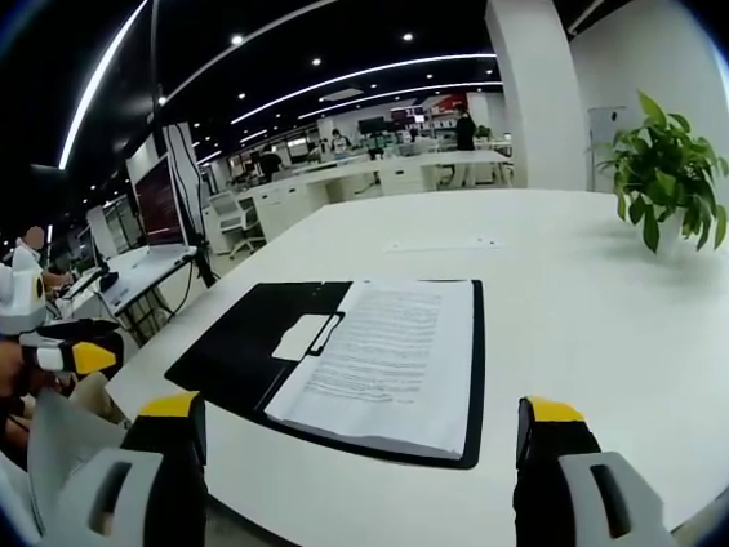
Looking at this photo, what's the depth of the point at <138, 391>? The point at <138, 391> sits about 12.8 inches away.
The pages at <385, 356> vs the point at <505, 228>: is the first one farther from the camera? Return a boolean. false
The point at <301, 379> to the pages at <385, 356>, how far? My estimate is 4.2 inches.
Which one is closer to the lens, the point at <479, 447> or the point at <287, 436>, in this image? Going with the point at <479, 447>.
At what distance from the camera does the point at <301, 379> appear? Estimated at 12.1 inches.
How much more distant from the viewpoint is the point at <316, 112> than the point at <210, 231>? 92.5 inches.
